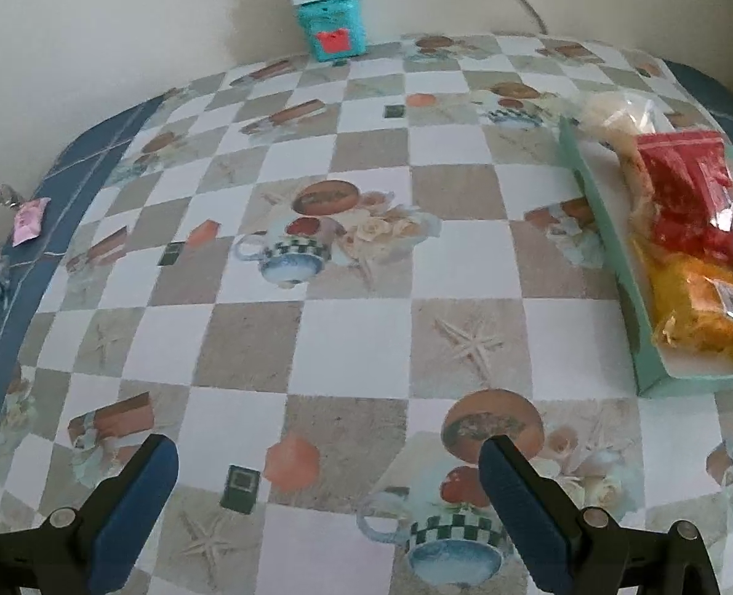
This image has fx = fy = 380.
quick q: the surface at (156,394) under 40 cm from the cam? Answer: Yes.
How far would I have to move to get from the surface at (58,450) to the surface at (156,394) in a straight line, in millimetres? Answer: About 112 mm, straight-line.
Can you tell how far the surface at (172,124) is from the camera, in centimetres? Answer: It's roughly 43.9 cm from the lens.
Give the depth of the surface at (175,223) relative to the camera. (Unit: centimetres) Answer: It's about 30.8 cm away.
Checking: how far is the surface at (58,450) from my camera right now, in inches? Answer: Approximately 7.9 in.
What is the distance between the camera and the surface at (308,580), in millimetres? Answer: Somewhere near 144 mm.
